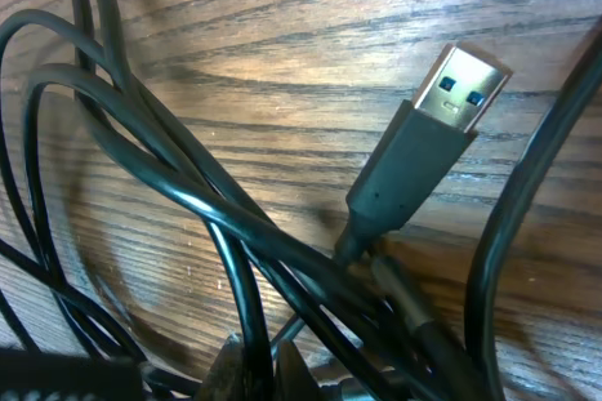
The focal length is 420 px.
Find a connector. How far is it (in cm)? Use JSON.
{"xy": [428, 136], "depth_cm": 8.6}
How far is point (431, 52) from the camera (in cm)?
8.6
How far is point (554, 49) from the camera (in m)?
0.075
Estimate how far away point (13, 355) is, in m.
0.100
